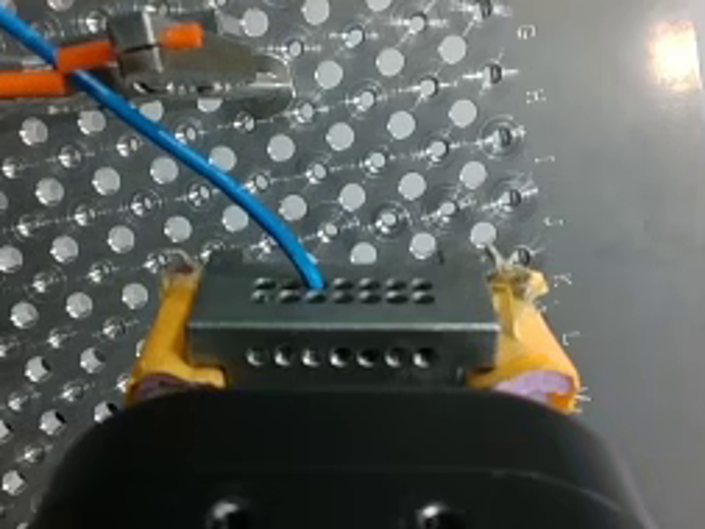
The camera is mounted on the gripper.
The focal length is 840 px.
Q: camera to the surface at (137, 260) distance pls
A. 0.435 meters
B. 0.933 meters
C. 0.297 meters
D. 0.637 meters
A: C
Q: Range to the surface at (51, 274)?
A. 0.144 meters
B. 0.299 meters
C. 0.617 meters
D. 0.070 meters
A: B
Q: What distance is there between the surface at (51, 274) and the surface at (23, 249)?
A: 0.013 meters
Q: How far off is the surface at (40, 413) from whoever took this picture?
A. 0.656 meters
B. 0.309 meters
A: B
Q: Work out how far the surface at (516, 109) is from the camera's viewpoint.
A. 0.941 meters
B. 0.293 meters
C. 0.638 meters
D. 0.432 meters
A: B
Q: Need depth of the surface at (645, 257) from the camera.
A. 0.498 meters
B. 0.303 meters
C. 0.818 meters
D. 1.344 meters
A: B
